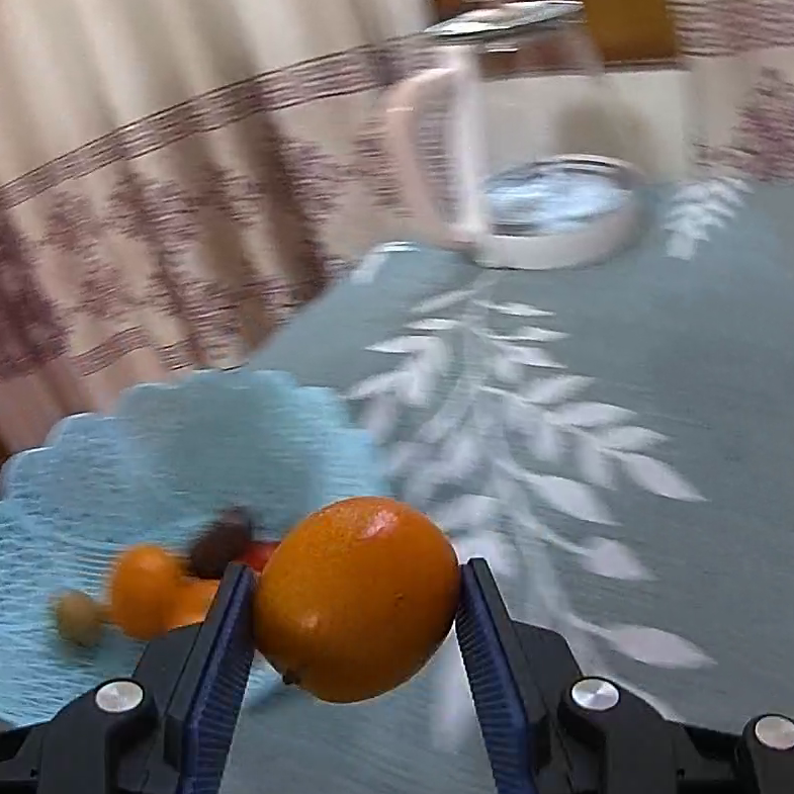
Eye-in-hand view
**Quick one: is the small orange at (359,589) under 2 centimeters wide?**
nope

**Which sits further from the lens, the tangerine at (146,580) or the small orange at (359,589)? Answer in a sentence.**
The tangerine is further.

